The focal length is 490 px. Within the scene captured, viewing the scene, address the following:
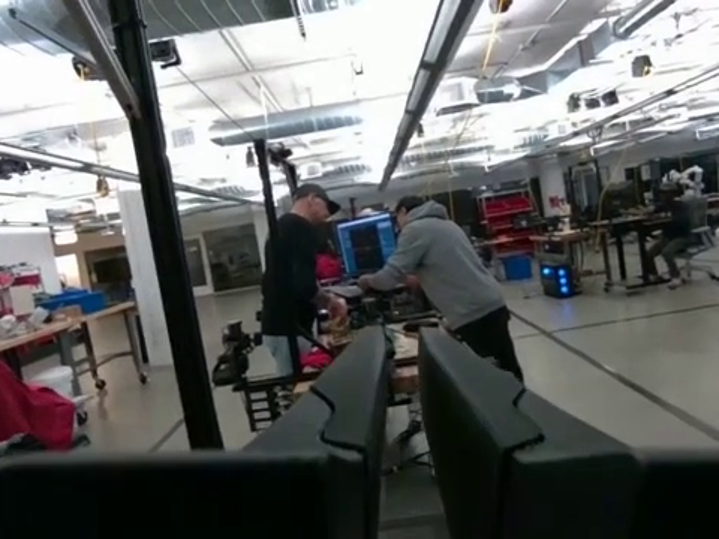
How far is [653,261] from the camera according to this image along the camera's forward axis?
559.5 centimetres

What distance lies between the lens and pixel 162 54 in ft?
11.518

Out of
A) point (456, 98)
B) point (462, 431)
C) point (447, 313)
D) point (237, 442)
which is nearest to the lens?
point (462, 431)

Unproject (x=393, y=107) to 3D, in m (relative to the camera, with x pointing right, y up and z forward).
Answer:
(0.371, 1.792, 5.352)

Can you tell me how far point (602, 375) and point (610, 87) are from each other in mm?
3364

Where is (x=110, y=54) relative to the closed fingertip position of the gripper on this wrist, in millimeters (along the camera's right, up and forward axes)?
(-321, 285, 491)

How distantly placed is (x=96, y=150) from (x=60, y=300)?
4.998 ft

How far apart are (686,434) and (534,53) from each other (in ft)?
12.560

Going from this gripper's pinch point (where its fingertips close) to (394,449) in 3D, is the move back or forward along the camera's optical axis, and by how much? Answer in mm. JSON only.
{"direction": "forward", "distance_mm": 2635}

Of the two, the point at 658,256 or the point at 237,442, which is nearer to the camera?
the point at 237,442

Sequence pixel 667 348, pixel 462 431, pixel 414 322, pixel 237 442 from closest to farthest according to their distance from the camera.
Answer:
pixel 462 431 → pixel 414 322 → pixel 237 442 → pixel 667 348

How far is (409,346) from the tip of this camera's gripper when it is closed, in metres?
2.123

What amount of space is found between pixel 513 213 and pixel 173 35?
439.0cm

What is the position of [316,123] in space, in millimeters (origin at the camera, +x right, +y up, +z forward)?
(-465, 1592, 5295)

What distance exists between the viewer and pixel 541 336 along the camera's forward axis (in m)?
4.861

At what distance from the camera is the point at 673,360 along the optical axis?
369.2 cm

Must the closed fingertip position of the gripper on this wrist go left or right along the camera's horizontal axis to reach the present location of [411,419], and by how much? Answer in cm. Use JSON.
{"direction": "right", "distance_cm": 30.0}

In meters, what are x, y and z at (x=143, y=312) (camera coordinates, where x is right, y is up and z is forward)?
(-2.443, -0.480, 5.495)

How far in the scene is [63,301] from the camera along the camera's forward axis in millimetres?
4807

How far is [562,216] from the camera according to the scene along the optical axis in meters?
5.805

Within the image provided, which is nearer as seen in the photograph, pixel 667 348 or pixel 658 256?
pixel 667 348

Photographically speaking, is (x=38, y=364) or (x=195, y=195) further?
(x=195, y=195)

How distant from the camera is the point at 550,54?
4.958 meters

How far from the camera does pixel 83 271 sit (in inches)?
216.74

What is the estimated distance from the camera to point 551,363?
161.15 inches

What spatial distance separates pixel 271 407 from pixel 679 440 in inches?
87.14

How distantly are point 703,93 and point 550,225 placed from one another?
2066 mm
